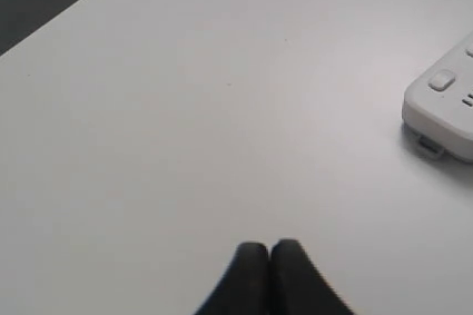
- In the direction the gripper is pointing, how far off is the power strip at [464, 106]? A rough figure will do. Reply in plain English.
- Something like 258 mm.
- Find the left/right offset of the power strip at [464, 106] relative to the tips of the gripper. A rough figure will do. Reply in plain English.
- For the power strip at [464, 106]: 133 mm to the right.
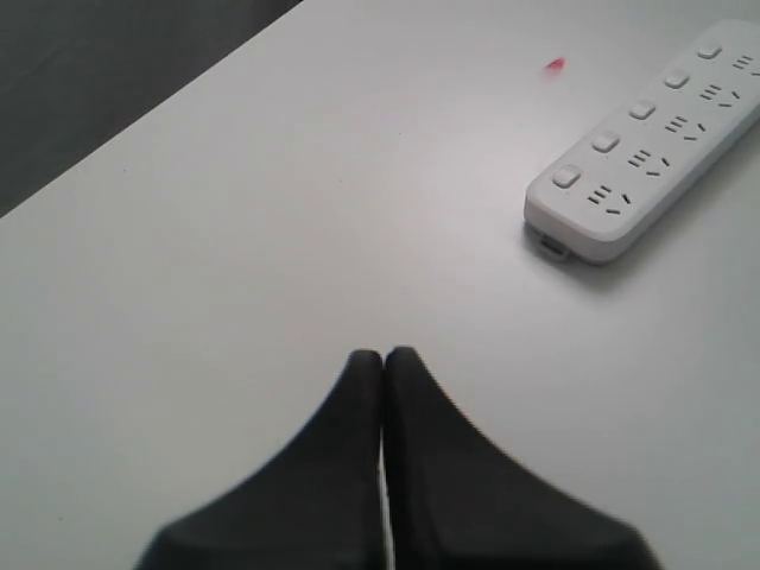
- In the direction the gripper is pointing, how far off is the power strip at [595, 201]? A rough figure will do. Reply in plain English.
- Something like 260 mm.
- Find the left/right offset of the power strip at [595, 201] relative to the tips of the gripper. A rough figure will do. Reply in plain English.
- For the power strip at [595, 201]: 136 mm to the right.
